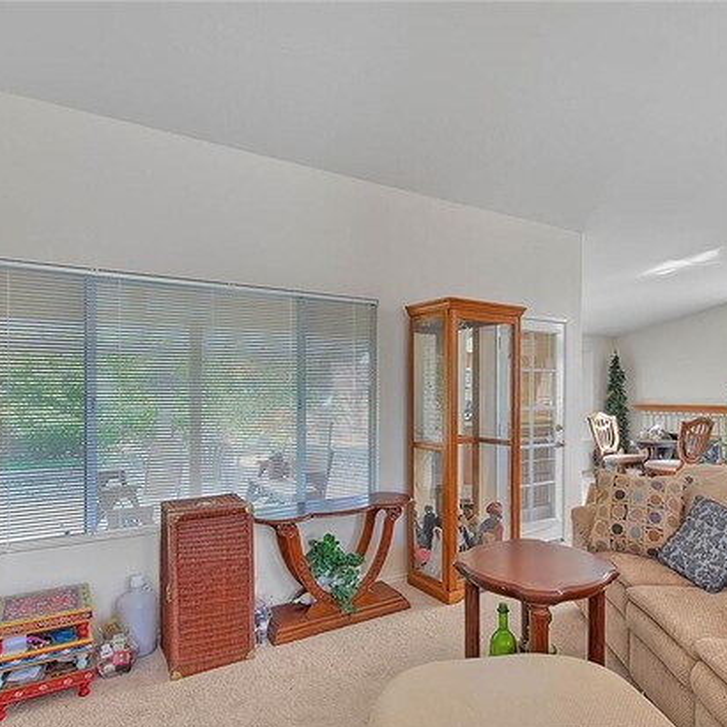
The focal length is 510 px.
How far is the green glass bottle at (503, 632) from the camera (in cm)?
200.0
